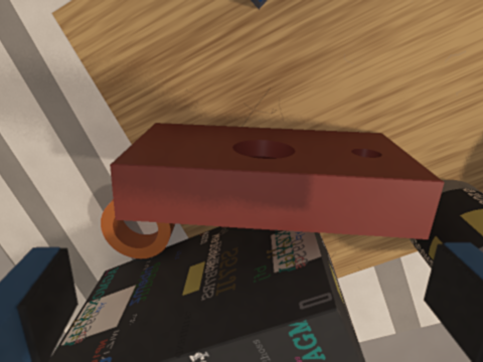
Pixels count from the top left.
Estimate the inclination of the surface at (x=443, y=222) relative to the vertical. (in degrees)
0 degrees
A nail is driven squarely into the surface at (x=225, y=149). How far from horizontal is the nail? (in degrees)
0 degrees
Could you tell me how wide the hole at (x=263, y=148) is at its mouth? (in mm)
33 mm
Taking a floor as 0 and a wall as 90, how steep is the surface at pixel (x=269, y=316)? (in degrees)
90 degrees
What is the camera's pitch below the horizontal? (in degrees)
67 degrees
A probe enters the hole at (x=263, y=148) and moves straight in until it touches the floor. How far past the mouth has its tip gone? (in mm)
10 mm
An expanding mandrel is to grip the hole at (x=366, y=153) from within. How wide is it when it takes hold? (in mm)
15 mm
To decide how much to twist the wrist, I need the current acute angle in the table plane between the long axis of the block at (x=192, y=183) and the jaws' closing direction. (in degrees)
2 degrees
